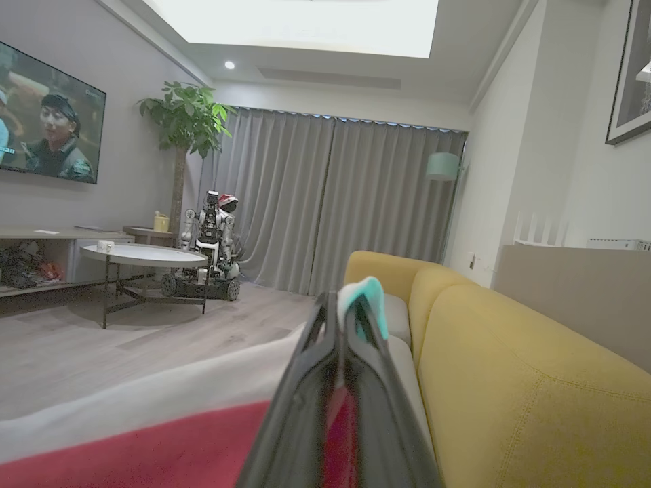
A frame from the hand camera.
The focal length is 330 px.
Question: Not the pixel distance, the real one: how far is pixel (383,251) from pixel (230,178) (cm)?
Answer: 180 cm

Question: Point to the yellow backrest, then give the depth in cm. If it isn't there, say None.
Answer: (533,379), 50 cm

Question: Please give distance of the round coffee table at (140,256) from pixel (55,215). Answer in cm. If it isn't there, say None.
Answer: 87 cm

Question: Work out how far pixel (407,105) is from pixel (351,47). Answer in cm.
Answer: 83 cm

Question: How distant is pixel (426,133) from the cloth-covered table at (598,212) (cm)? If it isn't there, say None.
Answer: None

